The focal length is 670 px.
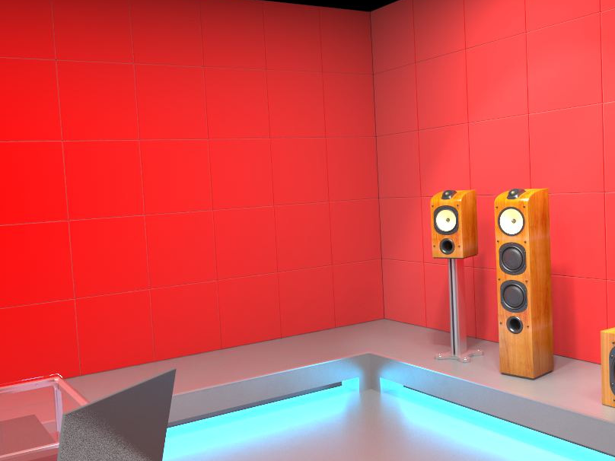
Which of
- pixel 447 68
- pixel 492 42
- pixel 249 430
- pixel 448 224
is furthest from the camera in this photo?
pixel 447 68

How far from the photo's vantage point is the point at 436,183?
196 inches

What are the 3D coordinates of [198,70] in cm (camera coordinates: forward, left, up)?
(466, 76, 111)

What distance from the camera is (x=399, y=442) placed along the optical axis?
3.59 metres

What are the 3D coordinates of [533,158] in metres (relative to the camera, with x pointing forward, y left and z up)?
(4.26, -1.41, 0.45)

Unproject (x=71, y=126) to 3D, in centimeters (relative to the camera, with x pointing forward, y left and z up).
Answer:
(420, 148, 65)

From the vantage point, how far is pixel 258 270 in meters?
4.96

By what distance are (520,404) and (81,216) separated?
111 inches

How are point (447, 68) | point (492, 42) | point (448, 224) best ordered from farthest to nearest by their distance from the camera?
point (447, 68)
point (492, 42)
point (448, 224)

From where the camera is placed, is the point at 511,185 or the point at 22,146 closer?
the point at 22,146

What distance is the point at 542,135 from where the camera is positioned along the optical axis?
13.8 ft

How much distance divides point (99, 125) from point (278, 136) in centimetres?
134

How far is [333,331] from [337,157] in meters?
1.36

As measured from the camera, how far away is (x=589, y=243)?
13.1 ft

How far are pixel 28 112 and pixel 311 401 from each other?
2522 millimetres

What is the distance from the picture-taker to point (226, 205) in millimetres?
4802

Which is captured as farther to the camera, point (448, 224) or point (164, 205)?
point (164, 205)

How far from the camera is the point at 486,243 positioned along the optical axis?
464cm

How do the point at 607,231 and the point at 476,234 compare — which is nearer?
the point at 607,231

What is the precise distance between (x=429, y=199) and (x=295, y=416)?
6.38 feet

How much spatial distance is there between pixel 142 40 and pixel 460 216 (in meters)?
2.35

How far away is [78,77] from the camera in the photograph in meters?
4.22

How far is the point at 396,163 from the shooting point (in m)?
5.34
